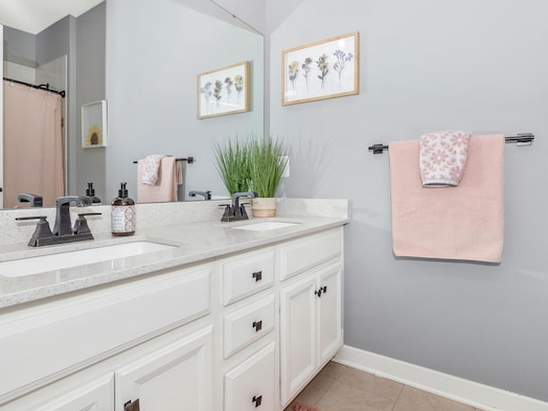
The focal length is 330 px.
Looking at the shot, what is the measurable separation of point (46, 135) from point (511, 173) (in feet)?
5.93

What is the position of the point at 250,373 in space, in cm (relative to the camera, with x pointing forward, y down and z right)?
(112, 57, -8)

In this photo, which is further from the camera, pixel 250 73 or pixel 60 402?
pixel 250 73

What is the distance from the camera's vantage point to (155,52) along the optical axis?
1.46m

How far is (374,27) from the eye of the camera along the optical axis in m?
1.65

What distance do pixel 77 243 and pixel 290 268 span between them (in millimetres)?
731

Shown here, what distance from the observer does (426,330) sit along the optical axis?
158 cm

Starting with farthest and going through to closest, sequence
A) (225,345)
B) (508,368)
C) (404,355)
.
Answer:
(404,355), (508,368), (225,345)

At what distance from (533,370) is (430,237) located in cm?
69

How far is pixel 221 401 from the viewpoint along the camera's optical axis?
3.35 ft

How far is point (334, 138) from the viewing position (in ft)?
5.92

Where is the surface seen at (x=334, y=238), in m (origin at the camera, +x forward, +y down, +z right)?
(1.68, 0.17, 0.32)

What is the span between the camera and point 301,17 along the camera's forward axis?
1914 millimetres

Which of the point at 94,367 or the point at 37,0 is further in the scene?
the point at 37,0

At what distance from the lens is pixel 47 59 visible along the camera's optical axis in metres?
1.13

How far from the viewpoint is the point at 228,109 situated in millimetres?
1871

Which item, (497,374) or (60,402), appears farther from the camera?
(497,374)

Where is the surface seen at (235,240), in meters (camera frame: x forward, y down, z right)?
(1.11, 0.12, -0.13)

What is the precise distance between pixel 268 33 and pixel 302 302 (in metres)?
1.68

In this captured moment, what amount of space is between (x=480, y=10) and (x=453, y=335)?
1503 millimetres

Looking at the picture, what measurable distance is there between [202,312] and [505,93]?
4.90 ft

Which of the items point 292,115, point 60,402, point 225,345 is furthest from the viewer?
point 292,115

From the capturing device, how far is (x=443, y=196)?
1.43 metres
